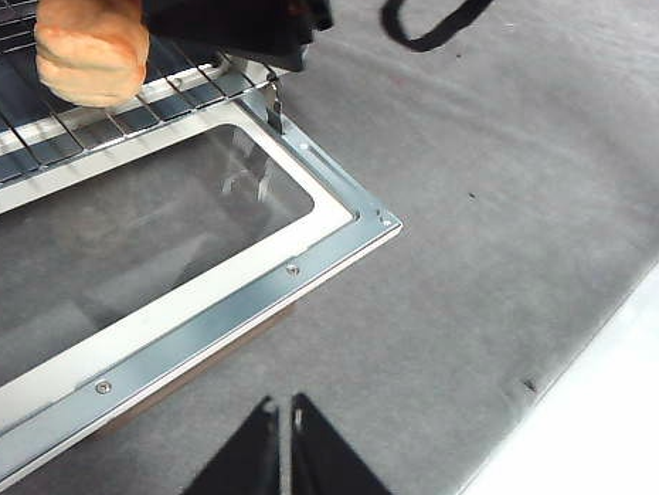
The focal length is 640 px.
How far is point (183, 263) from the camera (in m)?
0.398
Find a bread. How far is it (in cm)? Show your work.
Position in the image: (91, 31)
Opposite edges: (36, 23), (143, 26)
Size in the image = sqrt((143 - 36)^2 + (26 - 23)^2) = 107 px
Actual size: about 5.1 cm
Distance = focal length * actual size / size in the image = 640 * 5.1 / 107 = 30.5 cm
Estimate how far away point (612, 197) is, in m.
0.542
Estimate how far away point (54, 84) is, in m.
0.334
